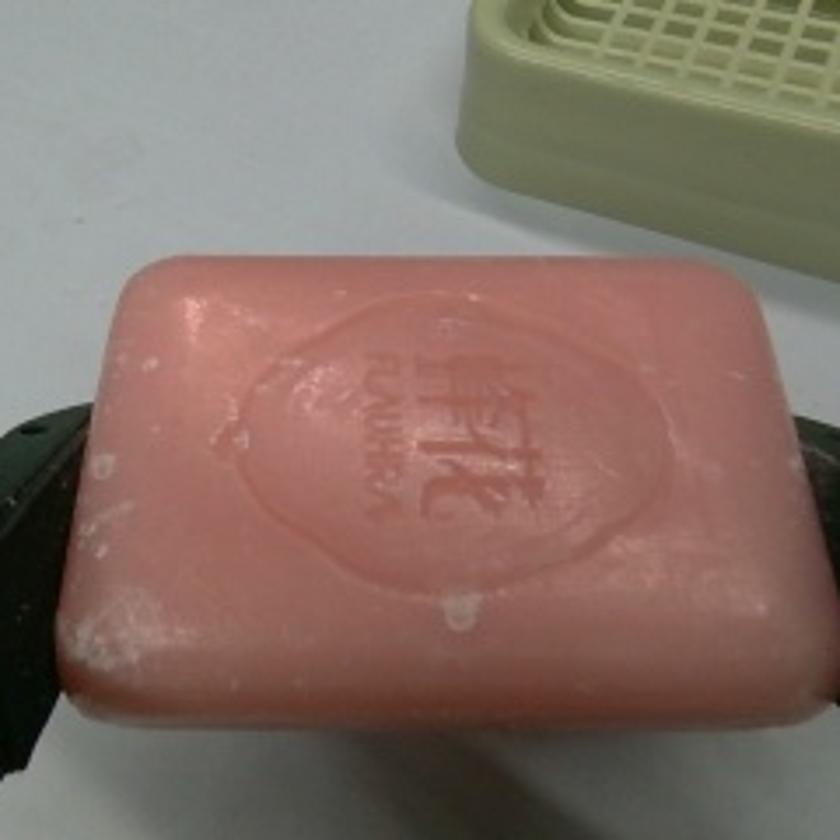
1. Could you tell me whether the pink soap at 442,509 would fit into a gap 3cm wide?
no
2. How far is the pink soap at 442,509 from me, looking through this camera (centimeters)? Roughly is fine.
7
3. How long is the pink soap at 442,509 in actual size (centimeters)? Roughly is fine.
7
